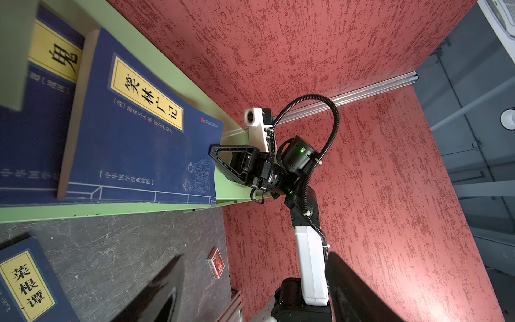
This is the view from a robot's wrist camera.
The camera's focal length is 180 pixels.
In photo terms, if a rope tied to the navy book at pixel column 140, row 139 is pulled rightwards, does the navy book at pixel column 140, row 139 move away from the centre or toward the centre?
(A) toward the centre (B) away from the centre
Answer: A
Would a person facing the camera see the navy book at pixel column 140, row 139 to the right of the labelled book at pixel column 49, row 104?
(A) no (B) yes
Answer: A
